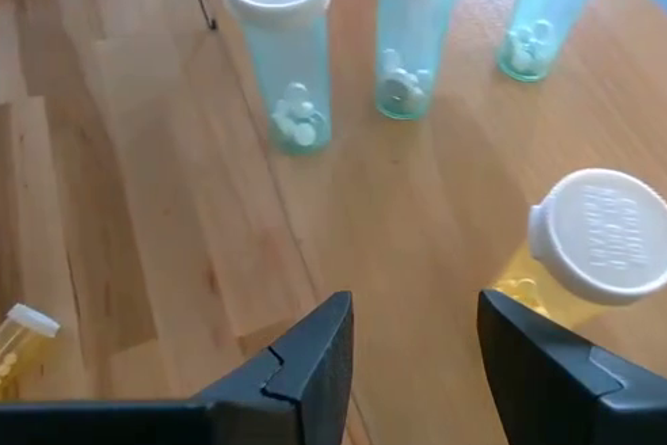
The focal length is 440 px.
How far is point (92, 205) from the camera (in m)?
0.31
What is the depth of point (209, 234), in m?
0.30
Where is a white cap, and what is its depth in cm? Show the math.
Pixel: (606, 239)
Endpoints: (556, 186), (658, 288)
Apparent span = √((658 - 556)² + (288 - 186)²) = 144 px
True span ≈ 2.5 cm
Depth = focal length × true span / apparent span = 440 × 2.5 / 144 = 7.6 cm
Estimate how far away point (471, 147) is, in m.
0.17
